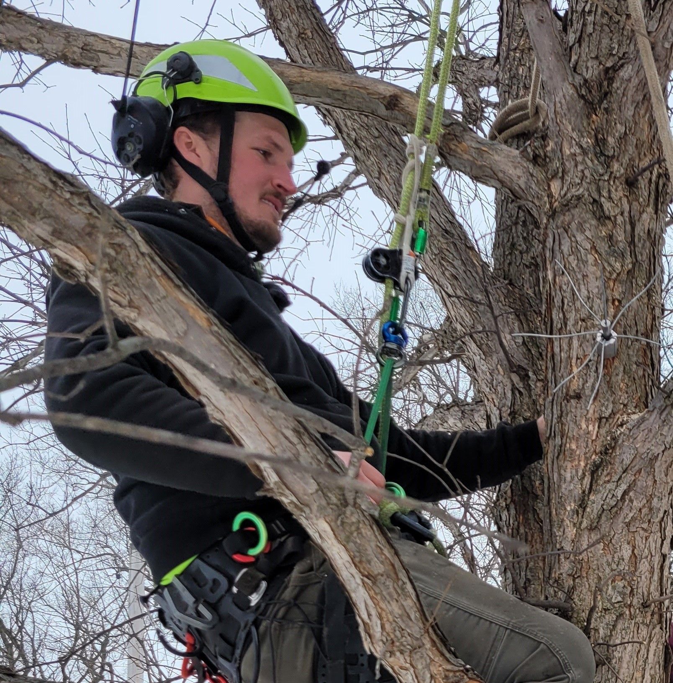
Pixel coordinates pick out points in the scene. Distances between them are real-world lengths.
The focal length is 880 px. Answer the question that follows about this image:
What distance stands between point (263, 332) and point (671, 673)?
1.47m

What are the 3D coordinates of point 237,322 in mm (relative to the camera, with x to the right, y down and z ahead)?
(-228, -43, 2031)

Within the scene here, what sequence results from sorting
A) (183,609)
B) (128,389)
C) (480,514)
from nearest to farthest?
(128,389), (183,609), (480,514)

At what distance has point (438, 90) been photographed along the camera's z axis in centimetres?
215

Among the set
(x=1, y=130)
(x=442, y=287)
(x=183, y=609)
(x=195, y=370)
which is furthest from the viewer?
(x=442, y=287)

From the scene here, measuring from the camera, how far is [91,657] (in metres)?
4.82

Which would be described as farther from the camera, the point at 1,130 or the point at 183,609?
the point at 183,609

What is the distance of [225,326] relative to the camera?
4.33ft

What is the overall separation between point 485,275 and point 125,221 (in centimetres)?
182

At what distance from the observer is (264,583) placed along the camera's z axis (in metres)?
1.82

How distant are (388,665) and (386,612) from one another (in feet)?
0.46

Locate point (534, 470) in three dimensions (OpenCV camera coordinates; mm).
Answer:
(579, 377, 2588)

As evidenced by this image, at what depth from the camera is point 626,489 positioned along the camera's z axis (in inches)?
86.4

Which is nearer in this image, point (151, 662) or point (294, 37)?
point (294, 37)

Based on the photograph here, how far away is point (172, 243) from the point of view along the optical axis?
2037 mm

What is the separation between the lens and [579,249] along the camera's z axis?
244cm

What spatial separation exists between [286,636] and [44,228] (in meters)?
1.02

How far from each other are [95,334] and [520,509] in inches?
58.5

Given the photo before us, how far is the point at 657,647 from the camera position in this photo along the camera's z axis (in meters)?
2.18

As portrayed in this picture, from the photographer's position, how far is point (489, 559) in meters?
4.66

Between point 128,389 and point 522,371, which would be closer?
point 128,389

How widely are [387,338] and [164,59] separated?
122 centimetres

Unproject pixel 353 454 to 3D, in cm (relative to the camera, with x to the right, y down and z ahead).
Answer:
(2, 15, 117)
